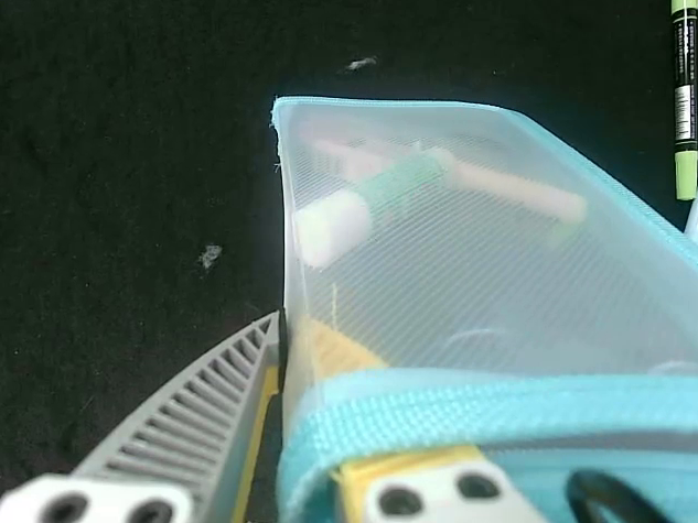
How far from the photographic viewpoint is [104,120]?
0.286m

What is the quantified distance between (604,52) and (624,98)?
0.100 ft

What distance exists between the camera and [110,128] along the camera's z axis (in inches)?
11.23

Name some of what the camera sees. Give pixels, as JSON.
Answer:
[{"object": "pale stick", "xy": [515, 189]}, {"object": "pouch", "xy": [471, 272]}, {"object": "green-and-white stick", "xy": [371, 200]}]

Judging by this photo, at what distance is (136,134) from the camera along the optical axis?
0.933 feet

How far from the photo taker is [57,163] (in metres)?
0.283

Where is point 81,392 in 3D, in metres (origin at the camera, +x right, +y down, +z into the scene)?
(-0.146, 0.072, 0.272)

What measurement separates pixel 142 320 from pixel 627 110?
30.6 centimetres

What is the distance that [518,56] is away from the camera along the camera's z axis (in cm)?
29.9

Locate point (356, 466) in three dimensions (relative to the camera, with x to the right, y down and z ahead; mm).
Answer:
(1, 33, 79)

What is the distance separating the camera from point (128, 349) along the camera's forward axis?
0.901 feet

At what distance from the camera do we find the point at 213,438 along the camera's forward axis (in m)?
0.093

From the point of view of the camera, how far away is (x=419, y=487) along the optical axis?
0.233 feet

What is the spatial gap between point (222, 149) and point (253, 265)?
6.8 cm

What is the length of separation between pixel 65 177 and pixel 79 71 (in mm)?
63
